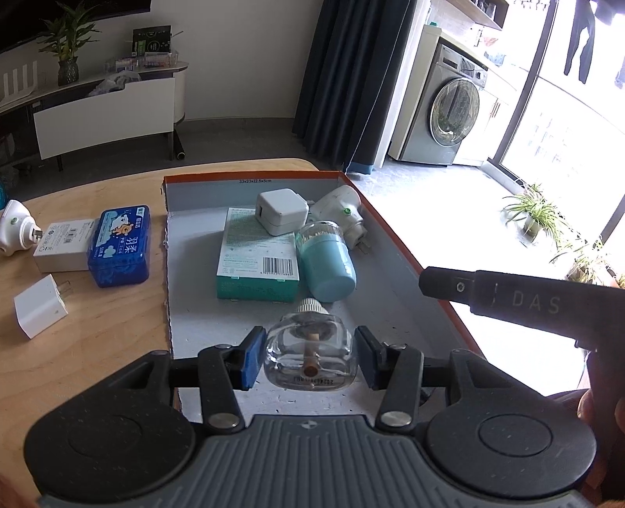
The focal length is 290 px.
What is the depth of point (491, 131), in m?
1.868
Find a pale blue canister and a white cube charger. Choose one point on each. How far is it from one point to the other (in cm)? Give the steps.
Pale blue canister: pixel (328, 262), depth ≈ 25.3 cm
White cube charger: pixel (280, 211), depth ≈ 25.9 cm
Offset across the image ≈ 6.3 cm
Depth offset = 25.9 - 25.3 = 0.6 cm
Distance = sqrt(offset across the image^2 + depth offset^2) = sqrt(6.3^2 + 0.6^2) = 6.3 cm
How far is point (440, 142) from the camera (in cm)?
164.1
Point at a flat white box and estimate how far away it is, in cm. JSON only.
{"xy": [65, 246], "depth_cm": 21.7}
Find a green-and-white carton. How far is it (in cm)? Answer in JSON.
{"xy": [258, 258], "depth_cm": 25.1}
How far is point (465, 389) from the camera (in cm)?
6.7
